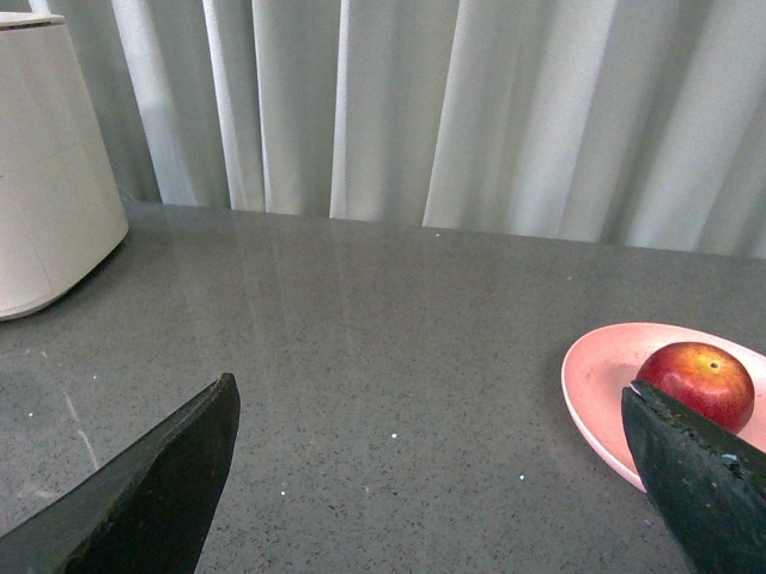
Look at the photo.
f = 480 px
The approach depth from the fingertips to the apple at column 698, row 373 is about 20.5 cm.
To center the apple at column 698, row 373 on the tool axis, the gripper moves 23.3 cm to the right and 16.4 cm down.
